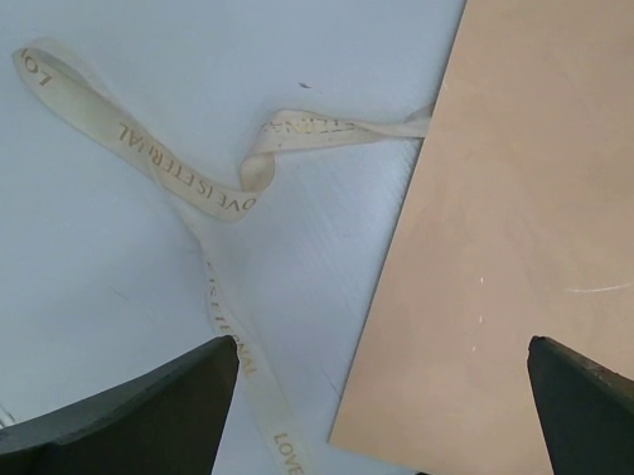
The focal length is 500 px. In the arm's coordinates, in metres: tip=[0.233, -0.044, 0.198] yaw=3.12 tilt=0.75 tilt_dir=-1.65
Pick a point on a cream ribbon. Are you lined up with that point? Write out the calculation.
Cream ribbon: at (57, 76)
Spot straight below the gripper: (373, 276)
Gap right in the picture ≈ -0.189 m
Gap up in the picture ≈ 0.124 m
Picture right, in the arm's axes = (cos(yaw), sin(yaw)) = (cos(3.12), sin(3.12)) = (-1.000, 0.022)
Picture up, in the arm's axes = (-sin(yaw), cos(yaw)) = (-0.022, -1.000)
Move = gap right * picture right + gap up * picture up = -0.189 * (-1.000, 0.022) + 0.124 * (-0.022, -1.000) = (0.186, -0.128) m
Goal = tip + move = (0.233, -0.044) + (0.186, -0.128) = (0.419, -0.172) m
Distance to move = sqrt(0.186^2 + (-0.128)^2) = 0.226 m
Lined up (within 0.02 m)? 0.226 >= 0.02, so no
